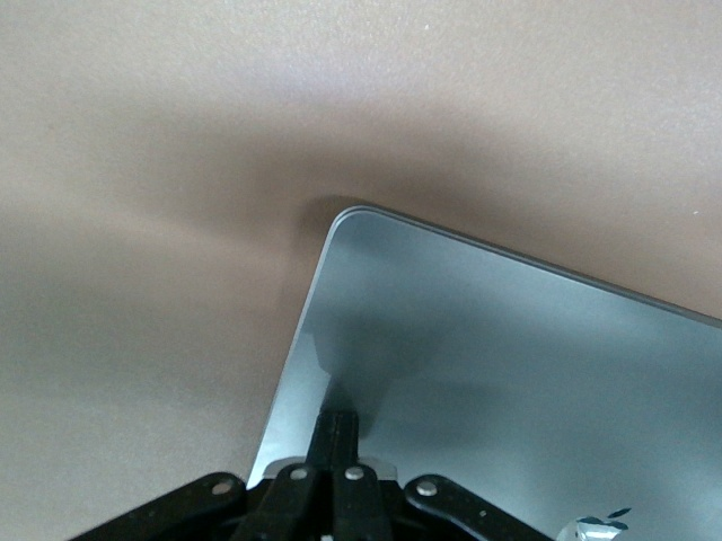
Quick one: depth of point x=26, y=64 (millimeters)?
113 mm

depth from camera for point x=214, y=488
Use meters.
0.108 m

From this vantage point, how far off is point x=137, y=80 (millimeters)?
116 mm

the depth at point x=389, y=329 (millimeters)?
148 mm

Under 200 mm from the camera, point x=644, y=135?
yes

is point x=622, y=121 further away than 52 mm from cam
yes

